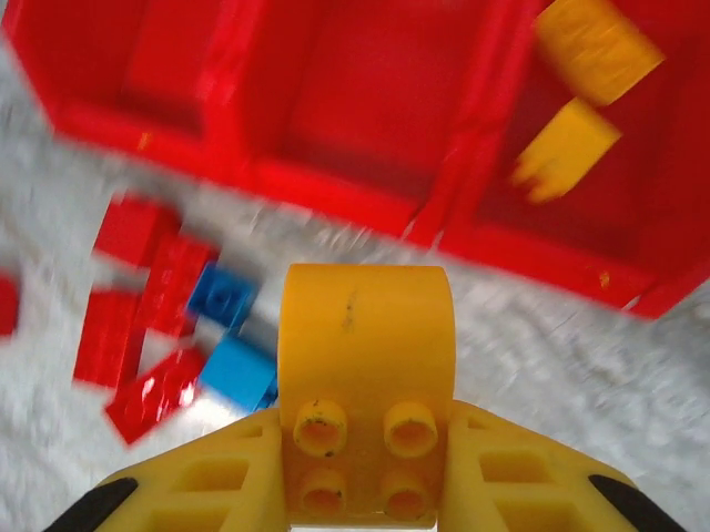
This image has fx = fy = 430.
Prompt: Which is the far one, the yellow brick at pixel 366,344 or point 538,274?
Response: point 538,274

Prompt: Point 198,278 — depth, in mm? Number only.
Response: 264

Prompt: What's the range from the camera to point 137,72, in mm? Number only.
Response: 290

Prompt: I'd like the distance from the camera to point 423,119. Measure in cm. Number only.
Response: 26.8

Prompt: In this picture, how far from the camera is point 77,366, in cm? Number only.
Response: 27.3

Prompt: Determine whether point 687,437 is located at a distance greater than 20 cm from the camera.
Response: yep

